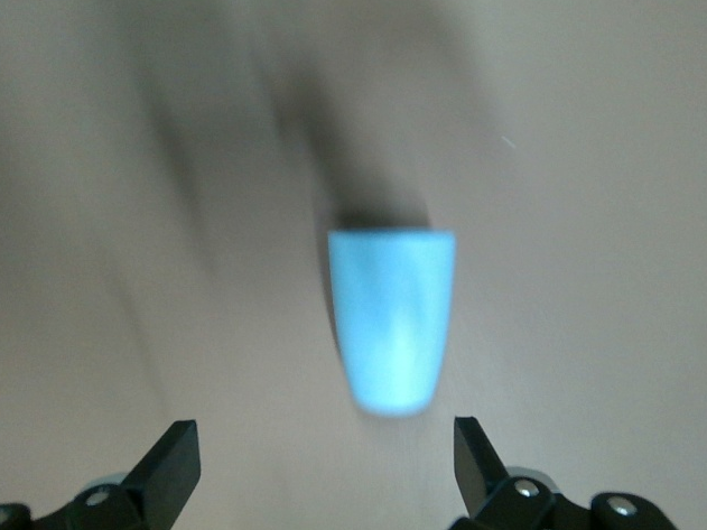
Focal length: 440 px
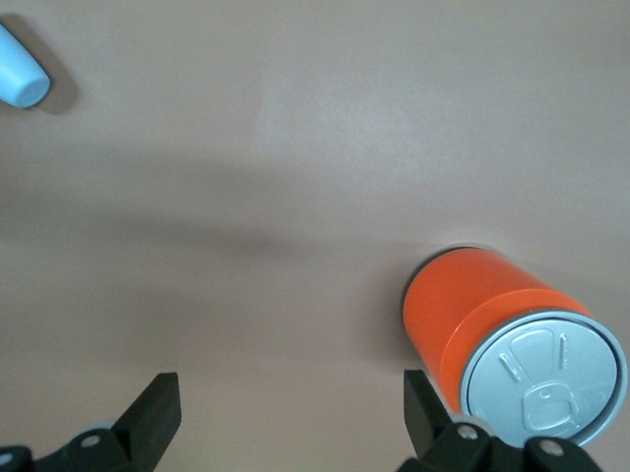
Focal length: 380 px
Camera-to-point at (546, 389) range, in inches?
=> It's 14.6 in away.
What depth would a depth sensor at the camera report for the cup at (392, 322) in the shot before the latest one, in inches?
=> 10.7 in or so.
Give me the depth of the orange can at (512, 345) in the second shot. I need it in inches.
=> 14.2 in or so.
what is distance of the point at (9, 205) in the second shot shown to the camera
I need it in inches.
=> That's 20.5 in.
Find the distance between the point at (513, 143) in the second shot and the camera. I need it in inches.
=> Approximately 20.1 in.
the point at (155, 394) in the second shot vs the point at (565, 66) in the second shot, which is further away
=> Farther: the point at (565, 66) in the second shot
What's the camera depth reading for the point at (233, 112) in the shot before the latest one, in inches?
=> Roughly 11.1 in.
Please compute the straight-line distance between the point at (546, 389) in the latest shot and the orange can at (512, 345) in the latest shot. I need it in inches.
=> Somewhere around 2.4 in.
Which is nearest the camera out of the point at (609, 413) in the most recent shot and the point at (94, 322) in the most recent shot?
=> The nearer one is the point at (609, 413) in the most recent shot.
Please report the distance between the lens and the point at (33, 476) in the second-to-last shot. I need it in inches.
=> 12.5 in from the camera.
